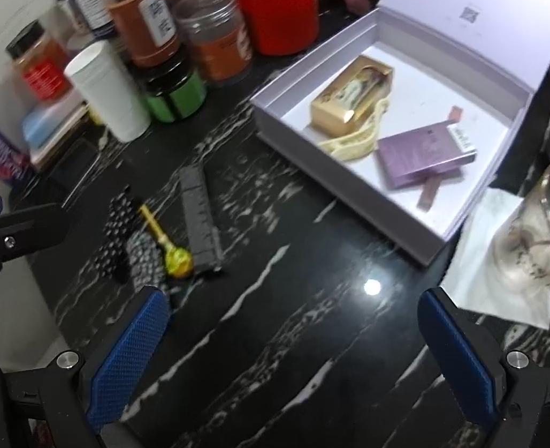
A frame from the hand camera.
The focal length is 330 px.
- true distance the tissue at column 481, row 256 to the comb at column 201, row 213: 266 millimetres.
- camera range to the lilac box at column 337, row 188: 298 millimetres.
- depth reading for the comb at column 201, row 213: 305 millimetres.
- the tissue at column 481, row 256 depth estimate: 260 millimetres.
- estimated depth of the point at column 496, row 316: 239 millimetres.
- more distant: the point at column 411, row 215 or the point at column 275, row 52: The point at column 275, row 52.
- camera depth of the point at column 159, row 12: 267 millimetres.
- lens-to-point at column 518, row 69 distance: 256 millimetres.
